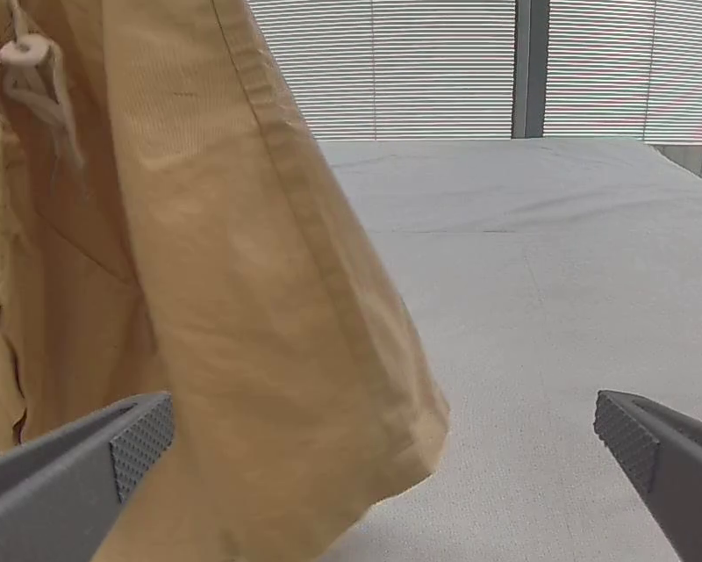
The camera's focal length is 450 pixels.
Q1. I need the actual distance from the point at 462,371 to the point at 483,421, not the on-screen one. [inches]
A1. 3 in

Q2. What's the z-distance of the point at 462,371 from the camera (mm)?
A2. 495 mm

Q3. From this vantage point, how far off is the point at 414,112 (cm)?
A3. 144 cm

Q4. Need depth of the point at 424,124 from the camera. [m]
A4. 1.46 m

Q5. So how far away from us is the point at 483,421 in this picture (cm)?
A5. 43 cm

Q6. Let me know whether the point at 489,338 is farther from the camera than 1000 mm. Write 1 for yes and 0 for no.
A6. 0

